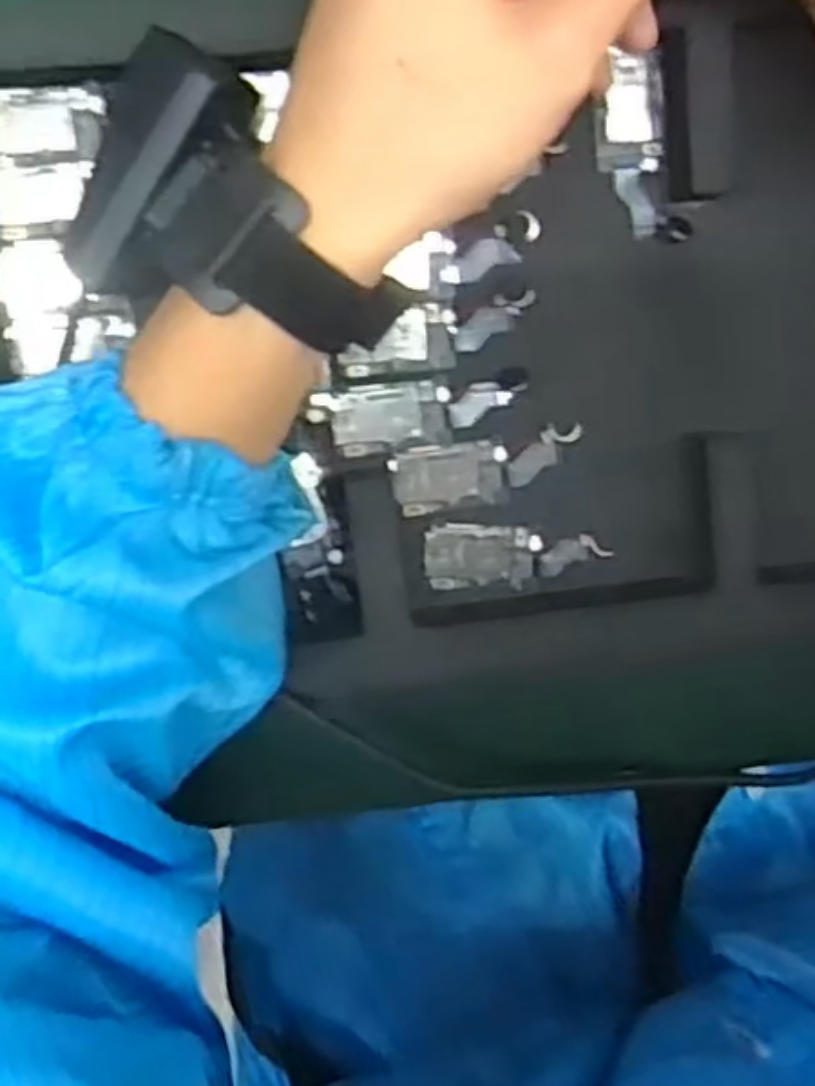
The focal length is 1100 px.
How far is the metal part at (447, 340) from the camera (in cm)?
36.0
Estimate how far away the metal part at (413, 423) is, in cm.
36.6
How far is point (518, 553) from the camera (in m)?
0.37
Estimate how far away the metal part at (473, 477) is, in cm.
37.0
